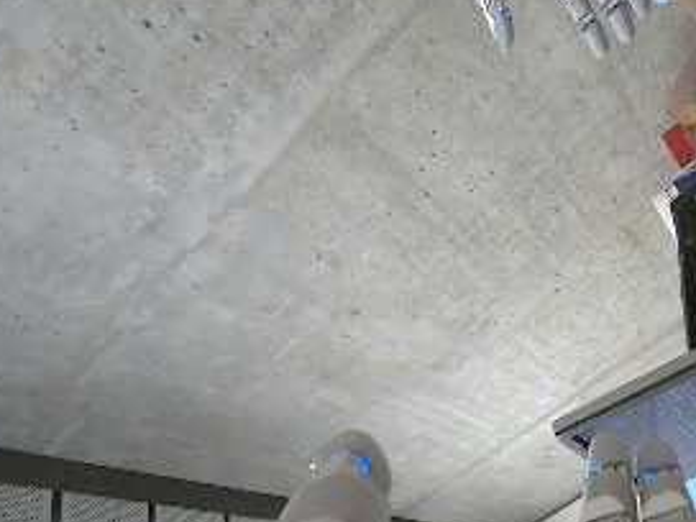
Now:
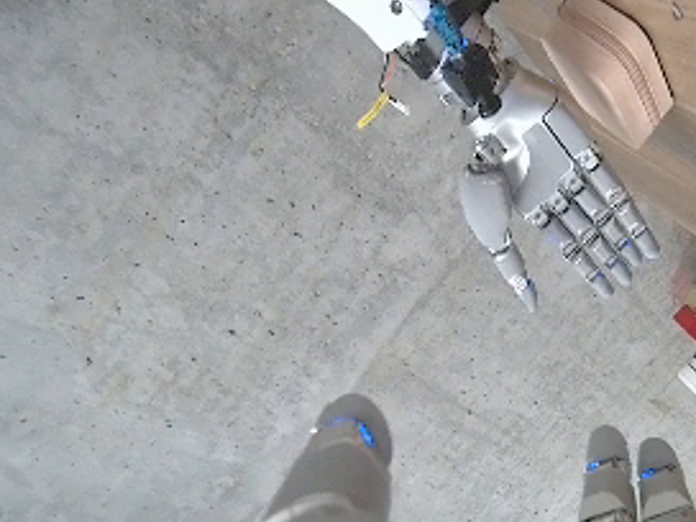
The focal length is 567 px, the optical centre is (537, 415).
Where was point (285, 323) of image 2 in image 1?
[214, 30]
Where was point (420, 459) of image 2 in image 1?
[368, 236]
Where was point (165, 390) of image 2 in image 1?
[66, 82]
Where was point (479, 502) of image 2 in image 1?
[427, 299]
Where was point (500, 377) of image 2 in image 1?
[463, 161]
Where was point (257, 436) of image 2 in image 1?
[181, 167]
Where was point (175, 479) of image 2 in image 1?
[86, 197]
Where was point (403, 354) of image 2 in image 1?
[355, 105]
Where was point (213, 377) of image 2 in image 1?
[126, 79]
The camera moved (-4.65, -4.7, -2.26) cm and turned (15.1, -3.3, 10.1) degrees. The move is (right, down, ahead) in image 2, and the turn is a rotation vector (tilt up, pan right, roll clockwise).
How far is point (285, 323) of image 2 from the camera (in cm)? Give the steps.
Match in image 1: (214, 30)
Lens distortion: small, but non-square pixels can throw off triangulation
Depth ≈ 91.2 cm
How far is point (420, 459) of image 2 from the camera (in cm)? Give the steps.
Match in image 1: (368, 236)
Lens distortion: small, but non-square pixels can throw off triangulation
Depth ≈ 118.9 cm
